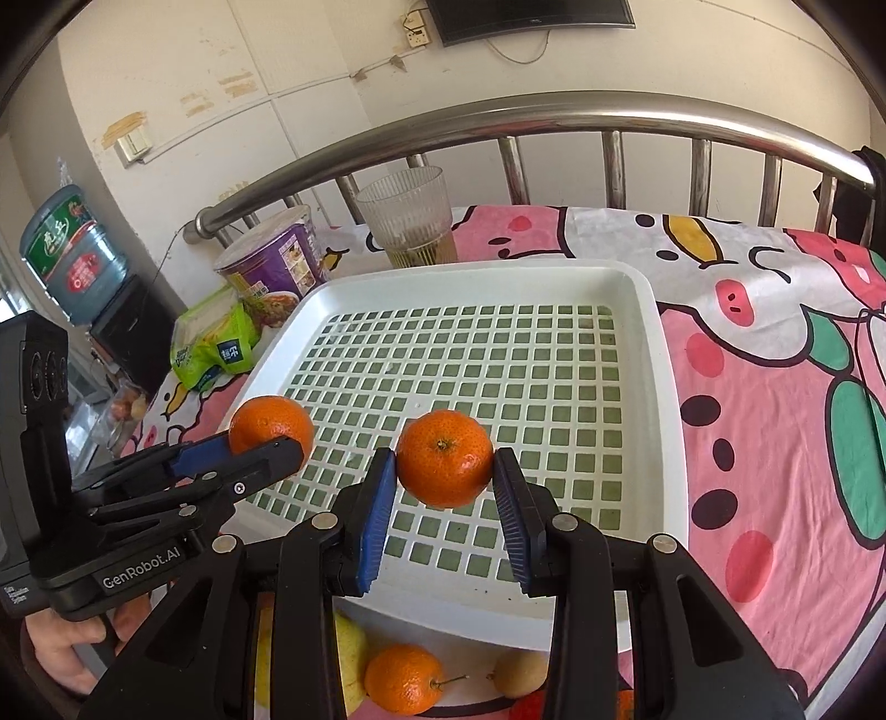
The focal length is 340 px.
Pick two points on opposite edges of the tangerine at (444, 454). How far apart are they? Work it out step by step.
True size ≈ 3.7 cm
Opposite edges: (442, 507), (446, 409)
Apparent size = √((446 - 442)² + (507 - 409)²) = 98 px
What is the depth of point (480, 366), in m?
0.236
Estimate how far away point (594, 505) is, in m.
0.152
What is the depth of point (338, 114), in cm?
110.8
